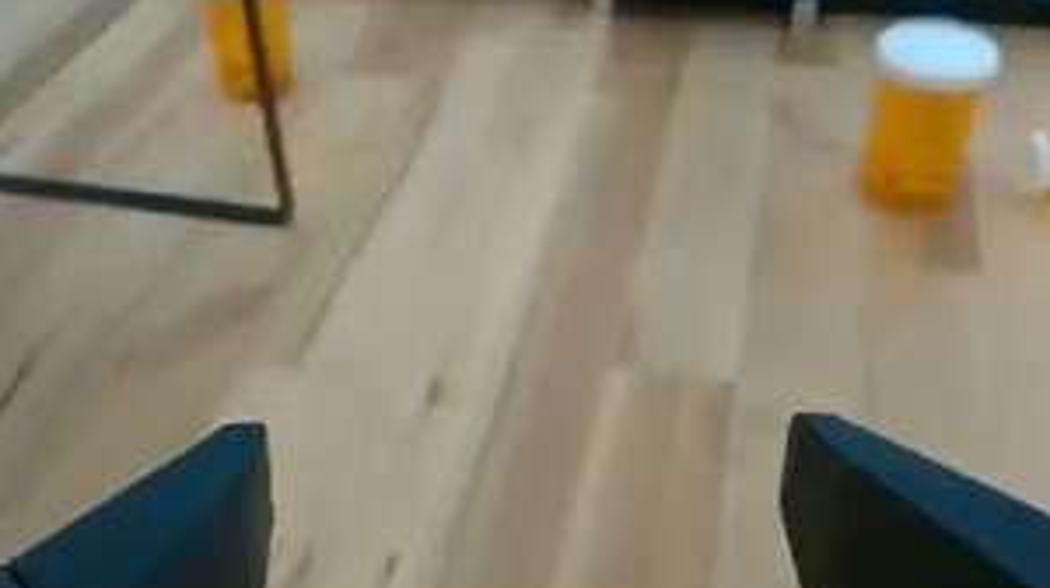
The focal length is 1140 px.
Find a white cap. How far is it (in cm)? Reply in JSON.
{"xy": [936, 54], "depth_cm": 44.3}
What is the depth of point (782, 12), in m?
0.61
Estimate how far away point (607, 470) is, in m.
0.37
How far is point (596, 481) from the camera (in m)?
0.37
